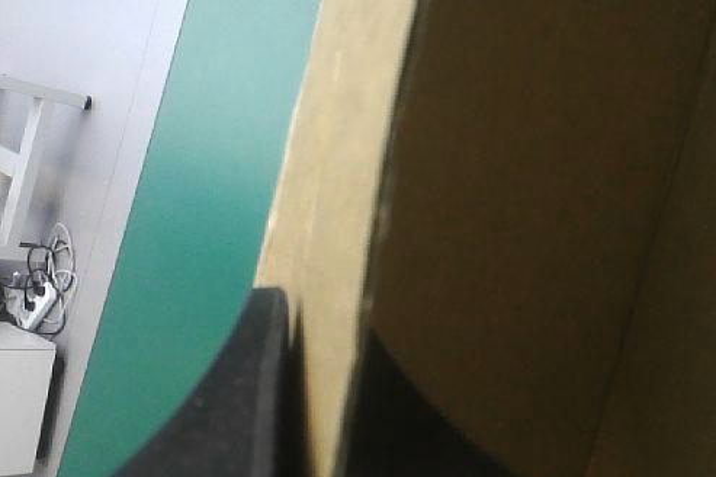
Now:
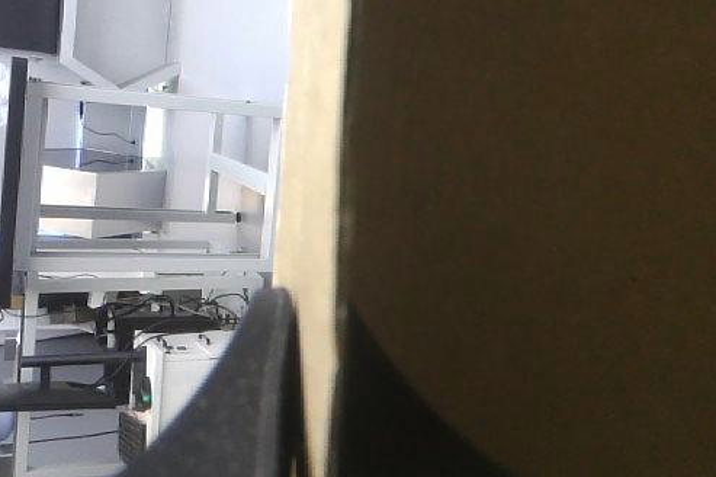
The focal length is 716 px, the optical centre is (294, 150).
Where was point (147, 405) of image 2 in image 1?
out of view
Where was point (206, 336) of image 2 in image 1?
out of view
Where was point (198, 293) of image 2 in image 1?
out of view
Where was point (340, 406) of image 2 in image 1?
on the gripper
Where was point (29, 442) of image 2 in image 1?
out of view
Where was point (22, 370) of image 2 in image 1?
out of view
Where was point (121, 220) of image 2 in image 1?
out of view
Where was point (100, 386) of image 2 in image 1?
out of view
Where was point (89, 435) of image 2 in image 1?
out of view
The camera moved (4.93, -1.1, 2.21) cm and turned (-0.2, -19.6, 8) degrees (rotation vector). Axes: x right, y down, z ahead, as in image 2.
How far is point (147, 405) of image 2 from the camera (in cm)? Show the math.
In image 1: out of view, so can't triangulate
Depth ≈ 239.5 cm
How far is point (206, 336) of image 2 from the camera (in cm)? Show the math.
In image 1: out of view, so can't triangulate
Depth ≈ 273.1 cm
